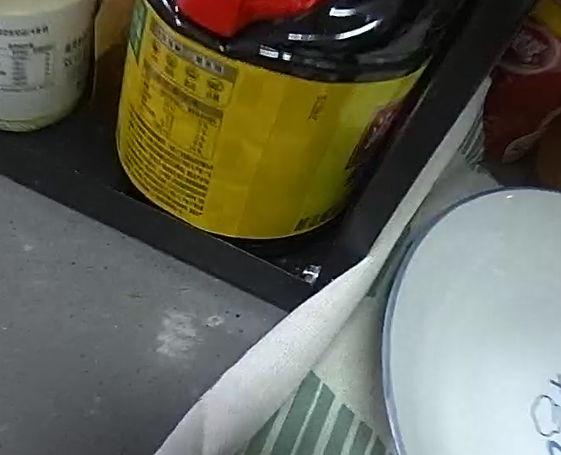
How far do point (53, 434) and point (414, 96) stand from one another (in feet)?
0.491

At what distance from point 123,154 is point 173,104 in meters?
0.045

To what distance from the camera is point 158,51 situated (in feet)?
0.568

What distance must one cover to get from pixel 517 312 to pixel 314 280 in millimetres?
93

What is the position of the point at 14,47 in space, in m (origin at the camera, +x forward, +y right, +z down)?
(0.207, -0.096, -0.068)

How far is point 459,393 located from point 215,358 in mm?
91

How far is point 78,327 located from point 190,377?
0.142ft

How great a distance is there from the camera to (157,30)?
0.169 m

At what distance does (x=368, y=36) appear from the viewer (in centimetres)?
16.0

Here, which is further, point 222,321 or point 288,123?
point 222,321

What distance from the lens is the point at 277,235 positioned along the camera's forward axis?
0.213m

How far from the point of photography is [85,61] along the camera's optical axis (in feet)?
0.781

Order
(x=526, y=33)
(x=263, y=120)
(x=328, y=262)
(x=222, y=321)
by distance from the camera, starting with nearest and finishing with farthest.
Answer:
(x=263, y=120) → (x=328, y=262) → (x=222, y=321) → (x=526, y=33)

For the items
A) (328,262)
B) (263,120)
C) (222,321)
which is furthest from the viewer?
(222,321)

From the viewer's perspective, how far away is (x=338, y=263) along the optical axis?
19.7cm

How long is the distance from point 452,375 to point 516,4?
5.78 inches

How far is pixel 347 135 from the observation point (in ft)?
0.595

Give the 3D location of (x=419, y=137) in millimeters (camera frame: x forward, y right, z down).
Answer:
(157, 34, -23)

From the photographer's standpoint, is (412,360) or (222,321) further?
(222,321)

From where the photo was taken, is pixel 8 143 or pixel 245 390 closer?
pixel 245 390

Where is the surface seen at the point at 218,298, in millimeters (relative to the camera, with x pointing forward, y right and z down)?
(229, -23, 25)

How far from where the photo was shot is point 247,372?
0.182m

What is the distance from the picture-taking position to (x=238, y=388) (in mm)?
180
